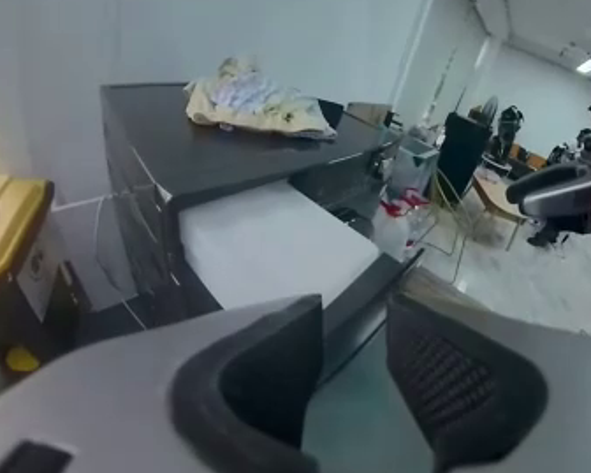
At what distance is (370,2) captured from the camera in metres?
1.08

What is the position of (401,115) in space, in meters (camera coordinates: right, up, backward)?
(1.210, 1.381, -2.646)

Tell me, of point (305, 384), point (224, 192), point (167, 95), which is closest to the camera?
point (305, 384)

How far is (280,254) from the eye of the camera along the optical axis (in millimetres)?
310

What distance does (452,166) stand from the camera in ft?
8.04

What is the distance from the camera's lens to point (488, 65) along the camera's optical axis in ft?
11.02

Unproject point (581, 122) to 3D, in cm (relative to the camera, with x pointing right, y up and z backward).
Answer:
(492.4, 170.6, -263.6)

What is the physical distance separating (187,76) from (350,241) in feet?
2.93

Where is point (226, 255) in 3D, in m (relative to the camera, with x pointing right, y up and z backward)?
(-0.075, -0.022, -0.295)

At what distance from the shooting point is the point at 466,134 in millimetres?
2245

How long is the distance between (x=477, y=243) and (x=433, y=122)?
2244 millimetres

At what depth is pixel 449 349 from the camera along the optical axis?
7.3 cm

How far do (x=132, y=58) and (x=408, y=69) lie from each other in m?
1.95

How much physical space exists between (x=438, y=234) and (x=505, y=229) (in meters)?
1.11

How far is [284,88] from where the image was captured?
1.843ft

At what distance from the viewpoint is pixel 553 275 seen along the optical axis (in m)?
1.99

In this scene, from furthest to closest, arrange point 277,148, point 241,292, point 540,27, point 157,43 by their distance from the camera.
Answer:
1. point 540,27
2. point 157,43
3. point 277,148
4. point 241,292

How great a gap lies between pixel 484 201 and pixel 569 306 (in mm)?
1338

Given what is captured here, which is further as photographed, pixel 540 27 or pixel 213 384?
pixel 540 27

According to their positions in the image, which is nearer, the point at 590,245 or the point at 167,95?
the point at 167,95

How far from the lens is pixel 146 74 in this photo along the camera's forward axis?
749 mm

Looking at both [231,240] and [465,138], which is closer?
[231,240]

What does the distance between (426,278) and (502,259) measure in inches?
42.45
